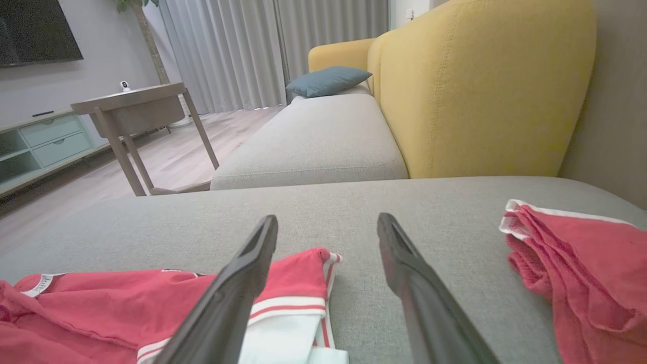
(1) How far is it from pixel (159, 198) over to pixel (97, 325) (meters)?
Solution: ~0.346 m
(2) How far is it from pixel (461, 36) over to pixel (81, 62) (meters)?
Solution: ~3.276 m
(3) How far is it from pixel (339, 329) over to pixel (100, 302) (meters)?
Solution: ~0.251 m
(4) what's the gap in depth from pixel (100, 302) to pixel (159, 198)
(in meters)
Solution: My estimate is 0.278 m.
(5) What depth does the camera see pixel (461, 36) at (meters)?
Solution: Approximately 0.435 m.
